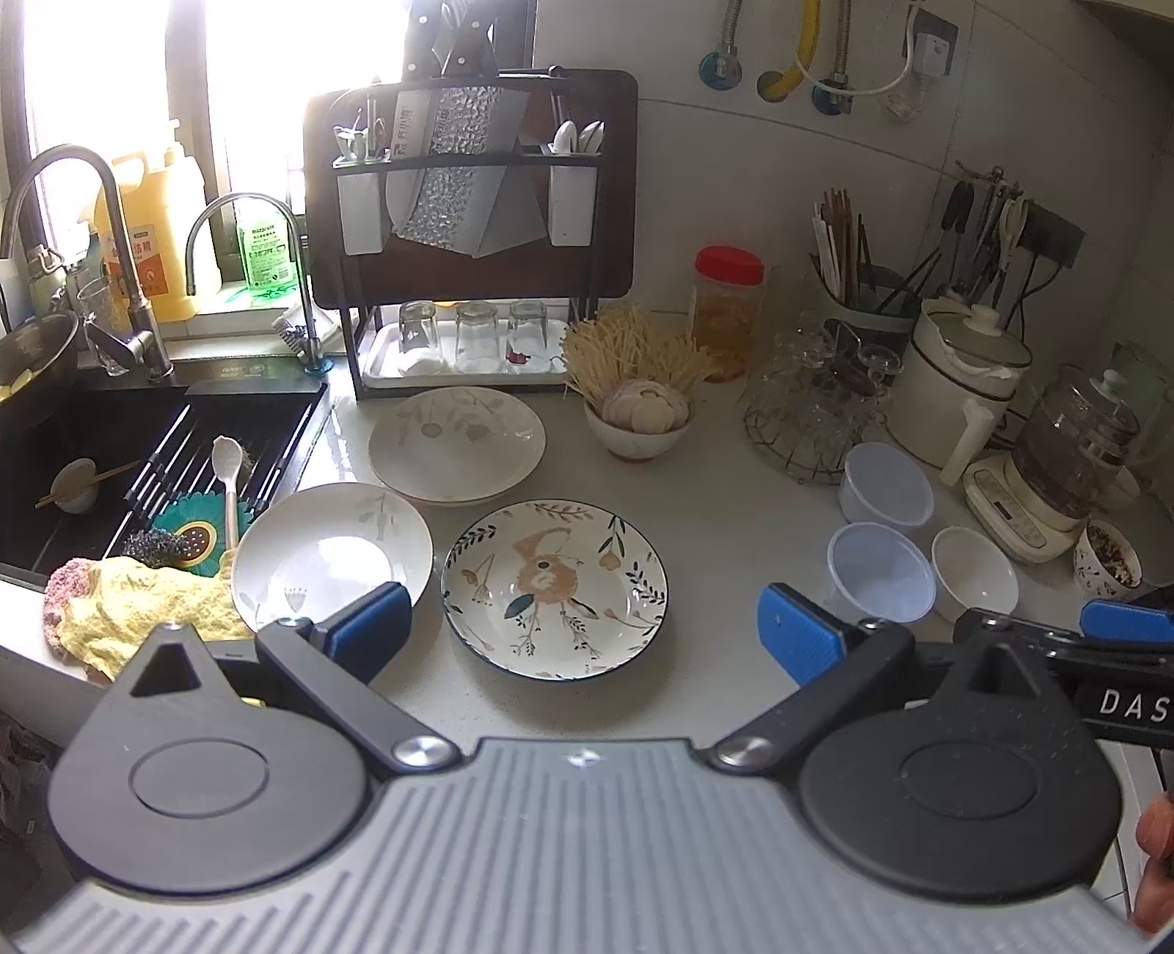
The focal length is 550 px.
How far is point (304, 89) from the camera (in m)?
0.61
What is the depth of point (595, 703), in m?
0.40
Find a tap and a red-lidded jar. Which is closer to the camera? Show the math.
Tap: pixel (144, 349), depth ≈ 60.2 cm
Red-lidded jar: pixel (727, 286), depth ≈ 67.0 cm
Compare the depths: 60.2 < 67.0
Answer: tap
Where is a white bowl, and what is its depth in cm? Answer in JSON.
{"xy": [976, 577], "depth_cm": 49.2}
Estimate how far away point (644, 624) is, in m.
0.43
